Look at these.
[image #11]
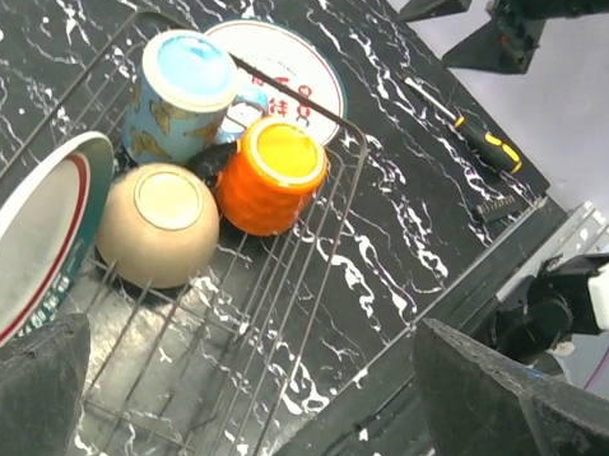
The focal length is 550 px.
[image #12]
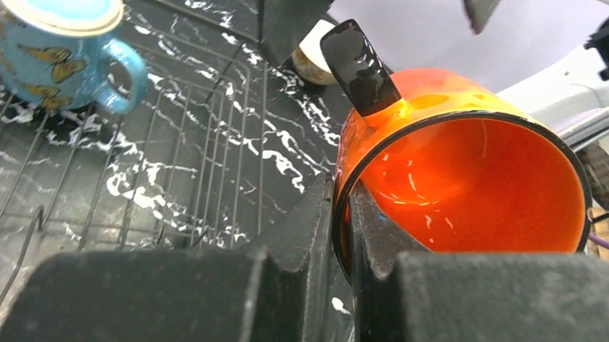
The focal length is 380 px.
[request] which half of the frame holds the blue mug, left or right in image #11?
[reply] left
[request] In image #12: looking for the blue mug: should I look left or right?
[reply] left
